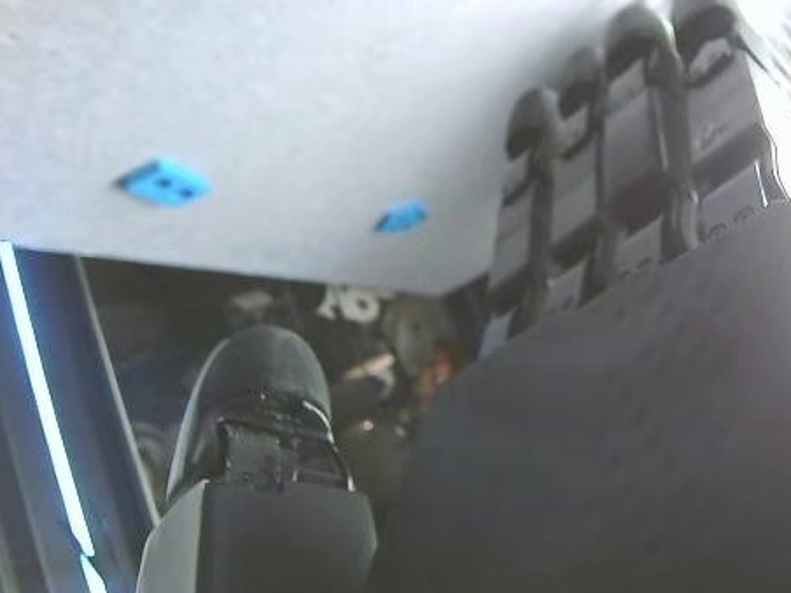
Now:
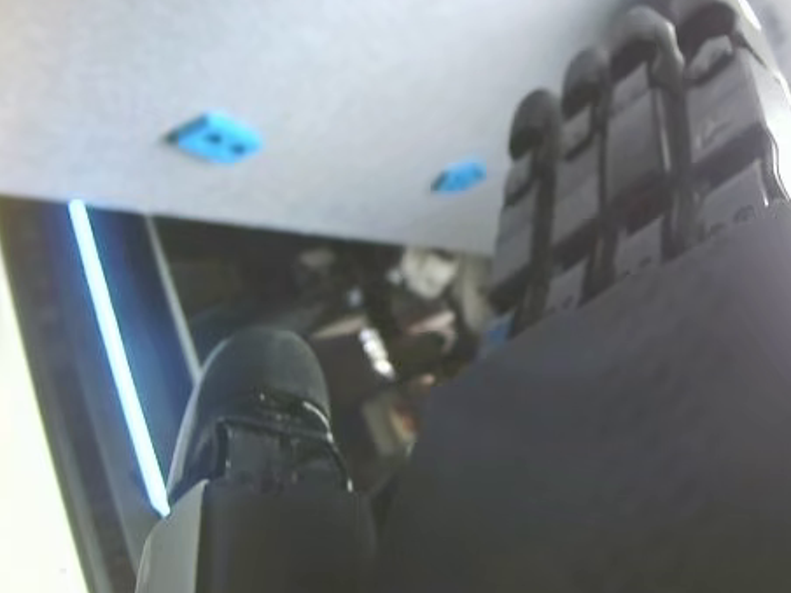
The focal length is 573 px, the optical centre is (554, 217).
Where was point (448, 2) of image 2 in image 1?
[395, 60]
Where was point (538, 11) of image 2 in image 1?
[478, 67]
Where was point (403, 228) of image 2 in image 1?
[343, 268]
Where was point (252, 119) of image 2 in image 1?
[202, 165]
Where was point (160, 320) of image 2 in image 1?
[89, 367]
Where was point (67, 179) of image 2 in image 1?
[13, 222]
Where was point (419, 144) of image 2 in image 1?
[364, 187]
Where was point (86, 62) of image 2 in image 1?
[47, 112]
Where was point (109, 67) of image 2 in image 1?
[68, 117]
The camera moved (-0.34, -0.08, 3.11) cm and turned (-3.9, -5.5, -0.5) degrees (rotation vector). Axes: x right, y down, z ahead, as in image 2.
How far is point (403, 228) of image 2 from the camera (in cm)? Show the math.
Match in image 1: (343, 268)
Lens distortion: small
Without the rotation = (343, 268) rotated by (3.9, 5.5, 0.5) degrees = (404, 226)
Parallax in y = 226 - 228 = -2 px, too small to triangulate
Depth by eye ≈ 64.6 cm
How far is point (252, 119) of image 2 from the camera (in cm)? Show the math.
Match in image 1: (202, 165)
Lens distortion: small
Without the rotation = (202, 165) rotated by (3.9, 5.5, 0.5) degrees = (272, 126)
Parallax in x = 272 - 252 = 20 px
Pixels from centre = 272 - 554 = -282 px
Depth = (focal length · move right - pixels from centre · move ahead) / parallax = (573 · (-0.34) - (-282) · 3.11) / 20 = (-194.82 - (-877.02)) / 20 = 682.2 / 20 = 34.1 cm
